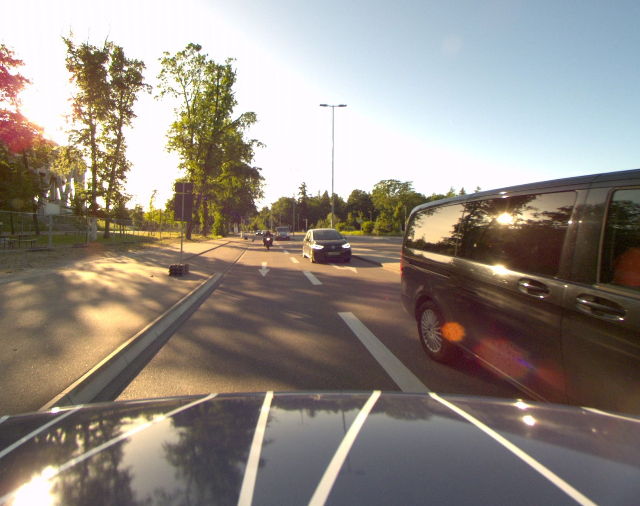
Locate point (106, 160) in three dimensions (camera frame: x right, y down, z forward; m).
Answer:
(-21.40, -9.17, 28.03)

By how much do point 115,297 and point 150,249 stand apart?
48.4 feet

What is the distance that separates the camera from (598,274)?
7.90ft

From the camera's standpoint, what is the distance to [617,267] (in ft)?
7.60

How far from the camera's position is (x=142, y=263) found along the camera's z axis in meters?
13.0

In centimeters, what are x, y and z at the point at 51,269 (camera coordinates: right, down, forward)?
(-966, 63, 1000)

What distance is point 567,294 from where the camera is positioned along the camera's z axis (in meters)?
2.37

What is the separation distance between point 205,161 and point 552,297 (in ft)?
111

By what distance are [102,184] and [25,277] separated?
70.5 ft

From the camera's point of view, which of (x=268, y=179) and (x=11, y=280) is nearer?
(x=11, y=280)

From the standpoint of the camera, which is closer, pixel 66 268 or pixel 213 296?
pixel 213 296

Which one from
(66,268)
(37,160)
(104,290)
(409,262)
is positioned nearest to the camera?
(409,262)

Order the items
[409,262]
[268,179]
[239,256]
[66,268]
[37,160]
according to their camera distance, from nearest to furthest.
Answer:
[409,262]
[66,268]
[239,256]
[37,160]
[268,179]

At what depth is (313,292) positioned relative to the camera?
8527 mm

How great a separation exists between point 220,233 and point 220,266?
42.6m

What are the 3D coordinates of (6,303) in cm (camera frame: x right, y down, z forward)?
(-642, 107, 560)

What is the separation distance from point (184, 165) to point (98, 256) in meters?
24.1

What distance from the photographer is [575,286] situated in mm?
2413

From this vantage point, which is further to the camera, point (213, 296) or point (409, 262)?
point (213, 296)

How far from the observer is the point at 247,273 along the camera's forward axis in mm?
12103

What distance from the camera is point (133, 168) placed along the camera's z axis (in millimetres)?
29224

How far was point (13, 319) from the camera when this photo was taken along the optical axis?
4706mm

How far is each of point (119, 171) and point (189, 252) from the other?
60.0ft
